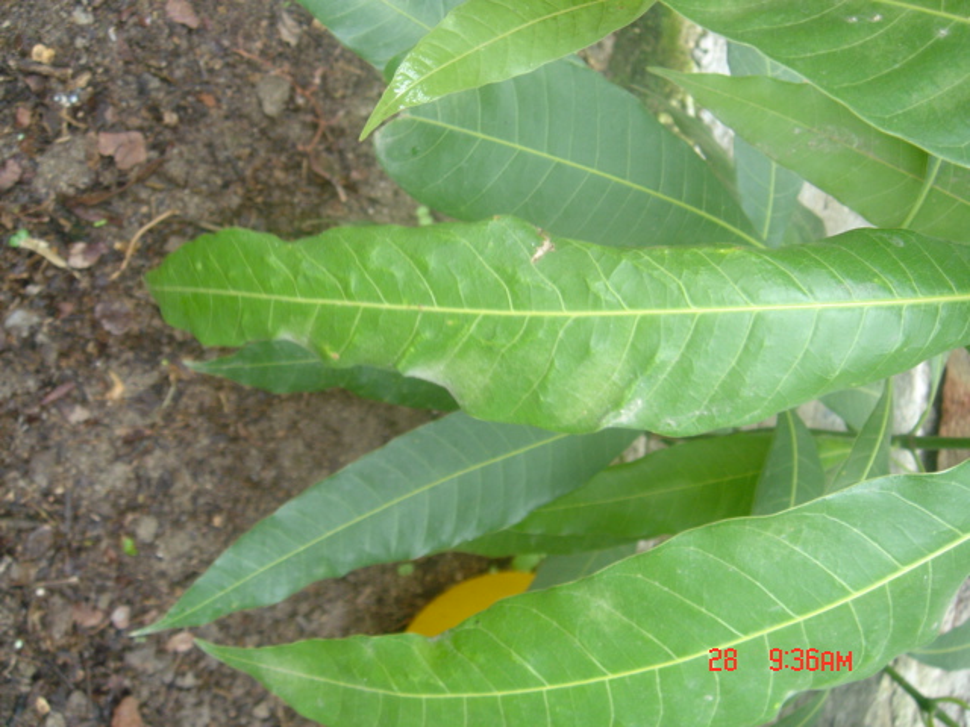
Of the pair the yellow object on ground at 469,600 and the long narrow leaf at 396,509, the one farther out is the yellow object on ground.
